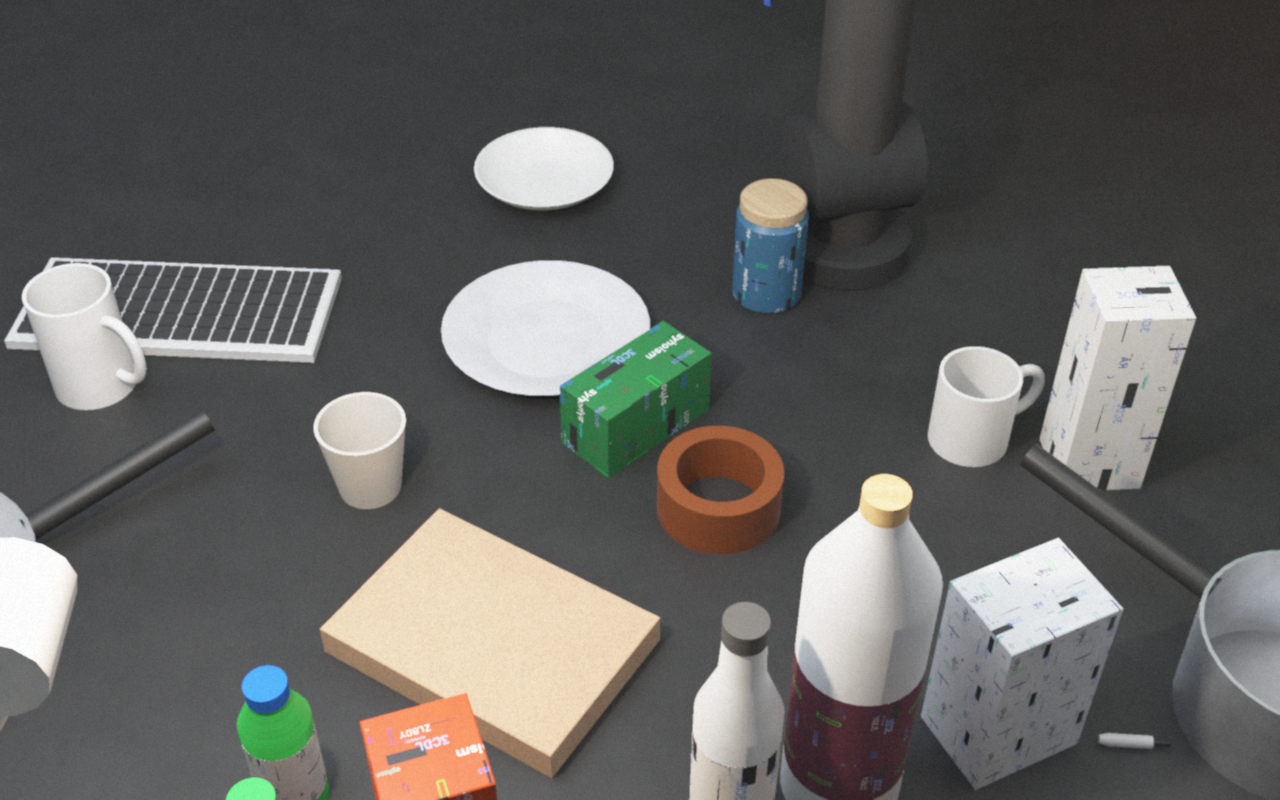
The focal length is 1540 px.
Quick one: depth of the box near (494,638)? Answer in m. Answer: 1.20 m
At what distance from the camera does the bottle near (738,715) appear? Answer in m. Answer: 0.99 m
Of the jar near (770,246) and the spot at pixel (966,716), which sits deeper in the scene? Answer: the jar near (770,246)
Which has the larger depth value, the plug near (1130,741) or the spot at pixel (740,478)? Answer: the spot at pixel (740,478)
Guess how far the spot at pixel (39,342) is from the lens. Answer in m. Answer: 1.39 m
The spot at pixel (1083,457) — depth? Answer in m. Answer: 1.33 m
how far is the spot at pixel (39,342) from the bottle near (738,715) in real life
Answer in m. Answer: 0.77 m
